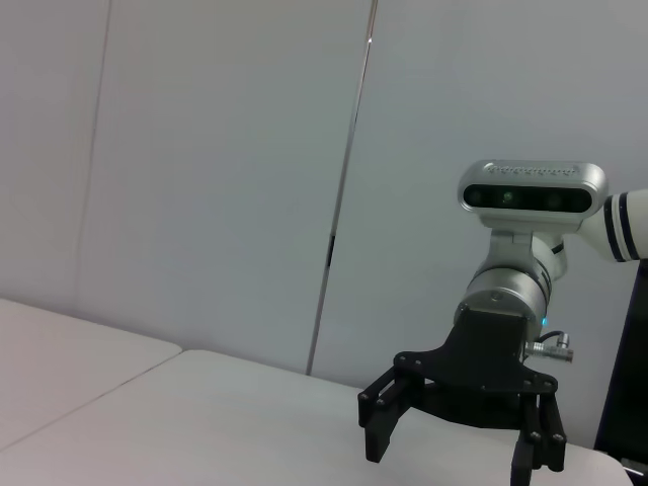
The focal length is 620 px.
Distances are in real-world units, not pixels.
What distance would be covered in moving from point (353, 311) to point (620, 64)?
0.44m

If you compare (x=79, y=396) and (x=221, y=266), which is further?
(x=221, y=266)

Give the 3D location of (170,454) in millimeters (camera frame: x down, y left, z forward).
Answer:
(189, 133, 565)

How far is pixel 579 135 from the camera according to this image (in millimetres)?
744

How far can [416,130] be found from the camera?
786 mm

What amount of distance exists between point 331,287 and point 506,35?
0.38 metres

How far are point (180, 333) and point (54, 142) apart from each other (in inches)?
13.14

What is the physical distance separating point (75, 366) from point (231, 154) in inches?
13.19

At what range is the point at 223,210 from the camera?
85.6cm

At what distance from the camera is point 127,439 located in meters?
0.58

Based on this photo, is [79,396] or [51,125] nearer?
[79,396]

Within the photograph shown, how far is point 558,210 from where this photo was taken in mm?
460

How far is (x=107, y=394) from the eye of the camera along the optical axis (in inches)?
26.33

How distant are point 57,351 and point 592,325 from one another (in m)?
0.66

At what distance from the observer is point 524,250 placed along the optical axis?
19.47 inches

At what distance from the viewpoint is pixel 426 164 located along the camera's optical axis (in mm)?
788

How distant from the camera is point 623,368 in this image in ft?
2.57

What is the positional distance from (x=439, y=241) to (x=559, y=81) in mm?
237

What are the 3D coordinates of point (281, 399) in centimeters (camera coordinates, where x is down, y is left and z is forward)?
(18.3, 4.2, 73.6)

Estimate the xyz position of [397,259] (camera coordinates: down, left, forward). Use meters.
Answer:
(0.018, -0.106, 0.808)
